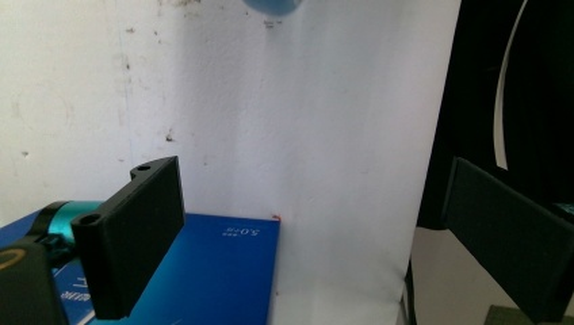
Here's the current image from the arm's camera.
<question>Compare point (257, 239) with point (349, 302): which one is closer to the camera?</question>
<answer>point (257, 239)</answer>
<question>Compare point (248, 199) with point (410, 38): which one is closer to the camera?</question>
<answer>point (410, 38)</answer>
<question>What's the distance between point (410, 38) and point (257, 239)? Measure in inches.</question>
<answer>8.9 inches</answer>
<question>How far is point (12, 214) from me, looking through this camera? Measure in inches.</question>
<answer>12.7 inches</answer>
